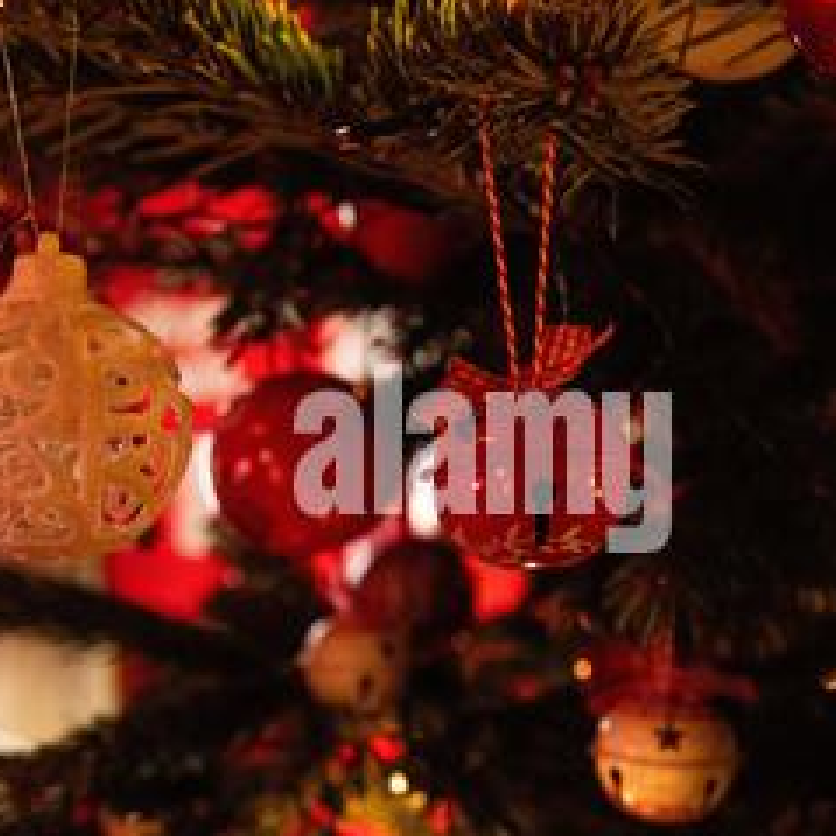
Quick one: depth of the shiny red ball ornament seen at [274, 470]?
=> 0.777 m
Quick one: depth of the ornament hanging string seen at [547, 337]?
=> 0.669 m
Quick one: depth of the red ribbon seen at [543, 372]?
=> 0.668 m
Quick one: depth of pixel [680, 722]?
=> 0.781 m
Quick one: depth of pixel [799, 508]?
=> 0.755 m
Quick one: depth of the white filigree ornament seen at [54, 418]?
=> 0.663 m
